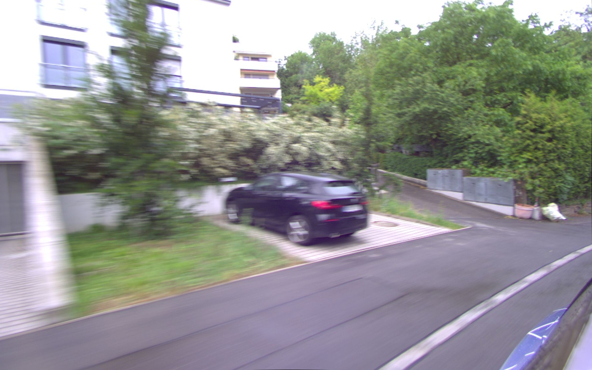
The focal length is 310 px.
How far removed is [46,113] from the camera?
7.82m

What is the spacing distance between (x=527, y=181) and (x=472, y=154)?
9.88 feet

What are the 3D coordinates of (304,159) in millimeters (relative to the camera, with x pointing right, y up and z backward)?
(456, 776, -11495)

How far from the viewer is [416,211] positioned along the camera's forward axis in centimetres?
1102

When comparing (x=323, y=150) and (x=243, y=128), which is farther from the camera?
(x=323, y=150)

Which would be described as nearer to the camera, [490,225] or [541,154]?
[490,225]

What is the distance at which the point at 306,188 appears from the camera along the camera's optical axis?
6334 millimetres

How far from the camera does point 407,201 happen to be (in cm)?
1159

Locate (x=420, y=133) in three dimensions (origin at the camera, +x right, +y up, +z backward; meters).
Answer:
(7.48, 2.67, -17.80)

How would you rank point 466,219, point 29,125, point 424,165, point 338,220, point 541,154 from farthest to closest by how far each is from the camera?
1. point 424,165
2. point 541,154
3. point 466,219
4. point 29,125
5. point 338,220

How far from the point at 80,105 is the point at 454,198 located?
48.3 ft

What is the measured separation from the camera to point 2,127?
9534 millimetres

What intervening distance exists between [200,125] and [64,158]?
414 cm

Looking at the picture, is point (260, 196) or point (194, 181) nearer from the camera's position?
point (260, 196)

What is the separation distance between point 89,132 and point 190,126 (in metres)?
2.49

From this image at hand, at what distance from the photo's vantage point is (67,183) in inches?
297

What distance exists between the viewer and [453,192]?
14.9 m

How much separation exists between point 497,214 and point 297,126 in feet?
27.7

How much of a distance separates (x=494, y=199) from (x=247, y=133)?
34.4ft

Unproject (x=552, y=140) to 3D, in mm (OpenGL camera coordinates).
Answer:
(9762, 1466, -11449)

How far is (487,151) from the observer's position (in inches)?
548

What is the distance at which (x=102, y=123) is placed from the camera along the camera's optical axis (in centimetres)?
651

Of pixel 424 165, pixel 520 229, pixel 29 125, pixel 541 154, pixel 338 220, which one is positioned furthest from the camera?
pixel 424 165
